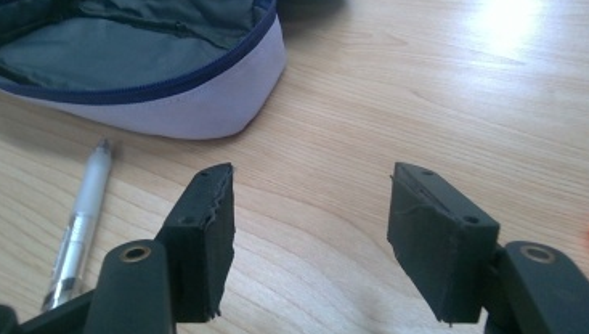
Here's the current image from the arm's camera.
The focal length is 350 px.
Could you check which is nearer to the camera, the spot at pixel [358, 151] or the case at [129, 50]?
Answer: spot at pixel [358, 151]
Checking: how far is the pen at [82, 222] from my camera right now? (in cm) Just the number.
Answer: 15.5
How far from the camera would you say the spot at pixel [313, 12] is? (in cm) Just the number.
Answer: 28.0
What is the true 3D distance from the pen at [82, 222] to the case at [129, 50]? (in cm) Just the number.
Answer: 14.5
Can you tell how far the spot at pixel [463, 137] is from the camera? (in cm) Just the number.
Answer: 18.4
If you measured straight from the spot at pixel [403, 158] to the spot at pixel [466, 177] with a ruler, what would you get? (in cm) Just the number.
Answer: 3.0
